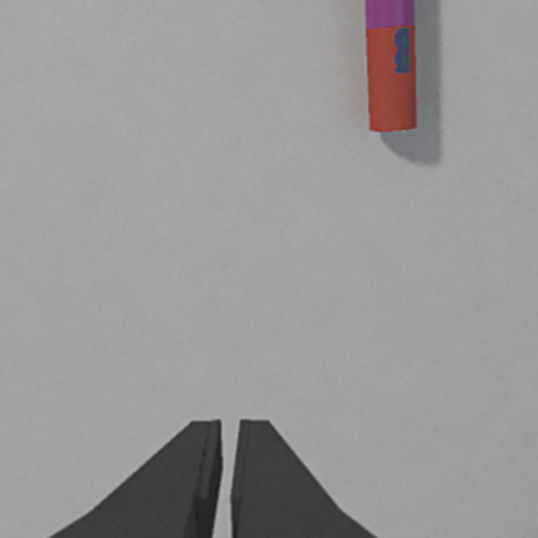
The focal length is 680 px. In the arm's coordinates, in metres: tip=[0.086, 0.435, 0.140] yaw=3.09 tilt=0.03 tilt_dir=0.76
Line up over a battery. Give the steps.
Battery: at (390, 64)
Going straight down, the gripper lands at: (263, 260)
Offset right in the picture ~ 0.038 m
Offset up in the picture ~ 0.062 m
Picture right, in the arm's axes = (cos(yaw), sin(yaw)) = (cos(3.09), sin(3.09)) = (-0.999, 0.052)
Picture up, in the arm's axes = (-sin(yaw), cos(yaw)) = (-0.052, -0.999)
Move = offset right * picture right + offset up * picture up = 0.038 * (-0.999, 0.052) + 0.062 * (-0.052, -0.999) = (-0.041, -0.060) m
Goal = tip + move = (0.086, 0.435) + (-0.041, -0.060) = (0.045, 0.375) m
Length of the move = sqrt((-0.041)**2 + (-0.060)**2) = 0.073 m
Lined up before the move (within 0.02 m)? 0.073 >= 0.02, so no
